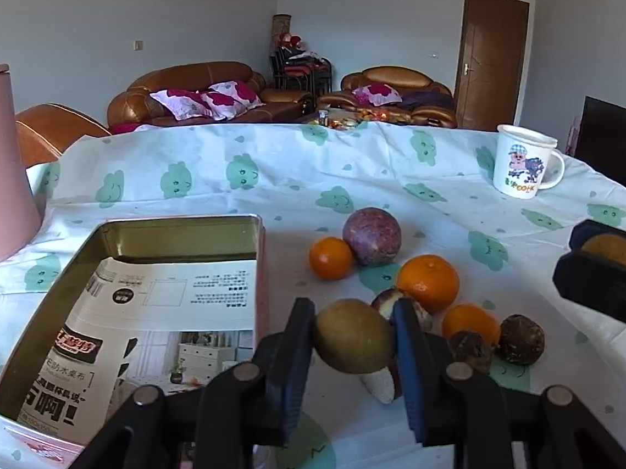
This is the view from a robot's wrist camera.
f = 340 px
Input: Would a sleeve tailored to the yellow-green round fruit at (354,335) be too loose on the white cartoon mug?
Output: No.
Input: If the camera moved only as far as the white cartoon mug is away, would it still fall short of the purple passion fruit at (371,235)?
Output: No.
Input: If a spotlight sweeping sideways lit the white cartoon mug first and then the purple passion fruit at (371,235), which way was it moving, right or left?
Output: Left.
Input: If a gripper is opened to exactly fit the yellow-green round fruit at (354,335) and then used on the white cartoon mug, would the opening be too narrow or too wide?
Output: Too narrow.
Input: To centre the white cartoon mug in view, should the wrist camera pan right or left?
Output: Right.
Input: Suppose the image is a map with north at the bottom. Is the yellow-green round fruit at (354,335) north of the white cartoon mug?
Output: Yes.
